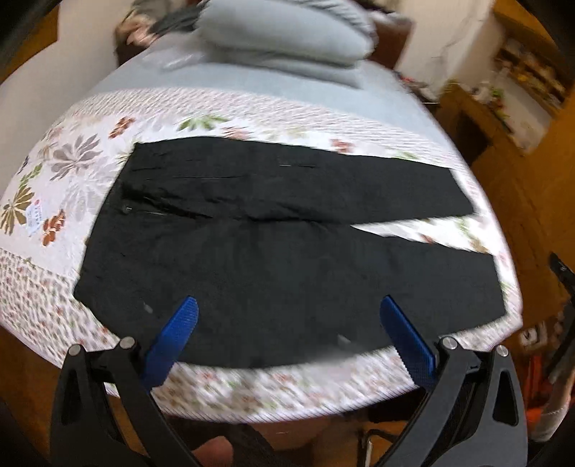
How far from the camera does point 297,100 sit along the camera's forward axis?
649 mm

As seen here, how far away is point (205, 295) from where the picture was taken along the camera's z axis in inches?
10.01

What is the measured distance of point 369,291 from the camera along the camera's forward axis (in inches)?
13.11

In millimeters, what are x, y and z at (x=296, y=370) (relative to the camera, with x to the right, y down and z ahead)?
(10, 182, 260)

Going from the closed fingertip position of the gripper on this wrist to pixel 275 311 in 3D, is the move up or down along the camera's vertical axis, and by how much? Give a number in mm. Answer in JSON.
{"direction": "down", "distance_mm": 65}

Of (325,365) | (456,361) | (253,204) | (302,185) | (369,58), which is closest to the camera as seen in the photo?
(456,361)

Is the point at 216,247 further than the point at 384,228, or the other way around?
the point at 384,228

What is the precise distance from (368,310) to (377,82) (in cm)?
132.9

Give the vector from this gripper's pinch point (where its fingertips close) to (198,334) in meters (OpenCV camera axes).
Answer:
(-0.110, 0.084, 0.101)

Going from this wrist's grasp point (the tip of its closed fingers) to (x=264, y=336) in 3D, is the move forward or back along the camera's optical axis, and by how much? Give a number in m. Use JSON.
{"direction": "forward", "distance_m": 0.129}

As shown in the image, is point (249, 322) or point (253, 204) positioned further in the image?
point (253, 204)

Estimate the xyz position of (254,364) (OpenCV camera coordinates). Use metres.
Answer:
(-0.043, 0.159, 0.241)

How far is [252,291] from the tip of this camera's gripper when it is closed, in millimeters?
163

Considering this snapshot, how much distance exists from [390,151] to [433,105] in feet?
5.440

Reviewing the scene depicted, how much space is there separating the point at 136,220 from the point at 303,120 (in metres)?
0.519

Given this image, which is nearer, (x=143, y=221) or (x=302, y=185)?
(x=143, y=221)

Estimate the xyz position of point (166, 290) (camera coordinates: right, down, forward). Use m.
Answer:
(-0.155, 0.068, 0.243)

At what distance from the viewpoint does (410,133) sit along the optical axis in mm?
729

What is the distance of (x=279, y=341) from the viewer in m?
0.262

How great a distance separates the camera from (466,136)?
1489 millimetres

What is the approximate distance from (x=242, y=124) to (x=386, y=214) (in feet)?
1.347

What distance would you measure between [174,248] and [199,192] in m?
0.104

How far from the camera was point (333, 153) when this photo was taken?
51.1 centimetres

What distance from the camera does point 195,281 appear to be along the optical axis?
258 mm

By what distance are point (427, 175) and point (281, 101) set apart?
1.706 feet

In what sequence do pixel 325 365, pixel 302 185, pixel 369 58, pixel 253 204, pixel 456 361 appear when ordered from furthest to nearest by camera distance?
pixel 369 58, pixel 302 185, pixel 253 204, pixel 325 365, pixel 456 361

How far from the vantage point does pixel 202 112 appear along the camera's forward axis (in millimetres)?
492
